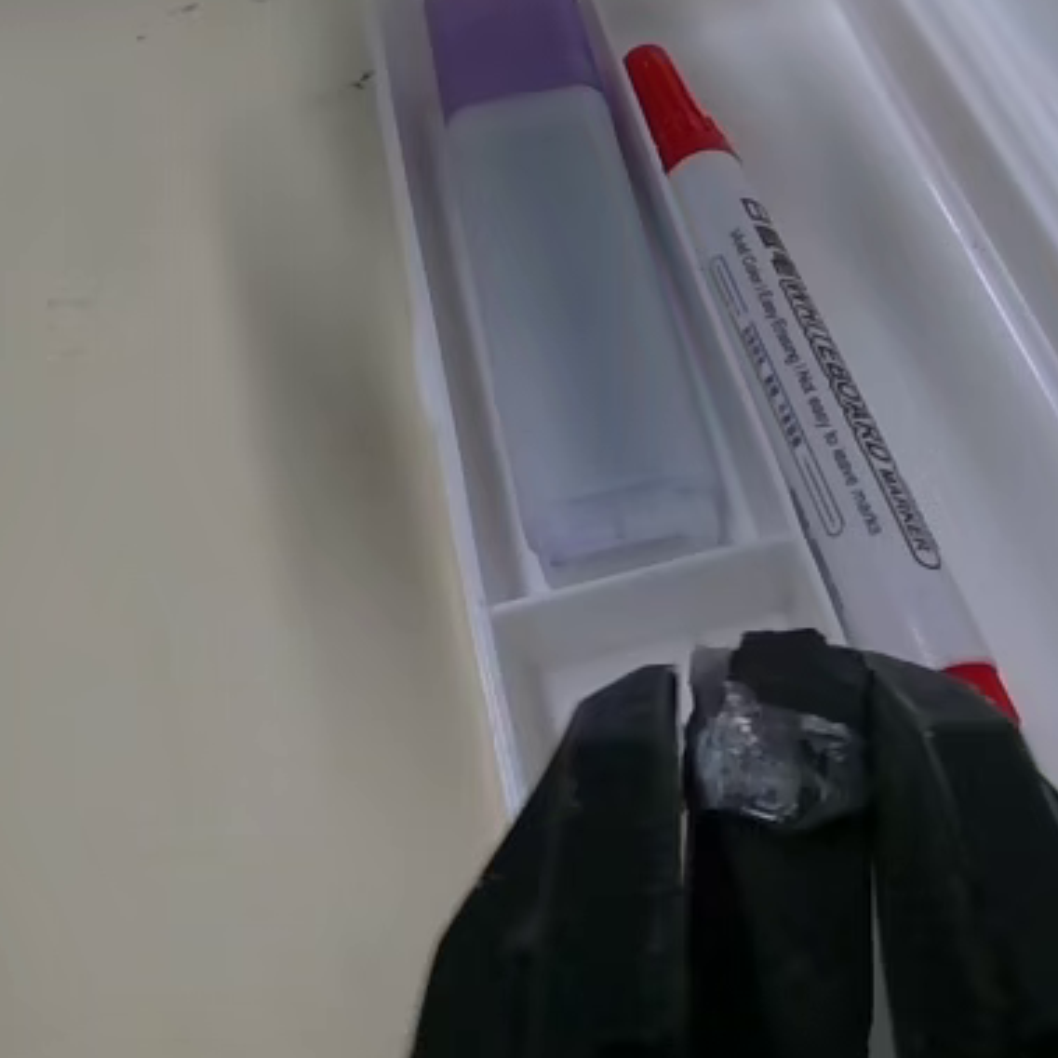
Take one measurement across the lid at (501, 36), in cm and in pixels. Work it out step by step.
Real span ≈ 2.5 cm
Edges: (433, 50), (581, 20)
Apparent span = sqrt((581 - 433)^2 + (50 - 20)^2) = 151 px
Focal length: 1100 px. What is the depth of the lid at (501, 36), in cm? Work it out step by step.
Distance from the camera = focal length * real span / apparent span = 1100 * 2.5 / 151 = 18.2 cm
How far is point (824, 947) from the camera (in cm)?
8.3
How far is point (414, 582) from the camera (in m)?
0.15
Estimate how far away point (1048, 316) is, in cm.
15.8
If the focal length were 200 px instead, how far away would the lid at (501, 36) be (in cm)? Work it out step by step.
Distance from the camera = focal length * real span / apparent span = 200 * 2.5 / 151 = 3.3 cm
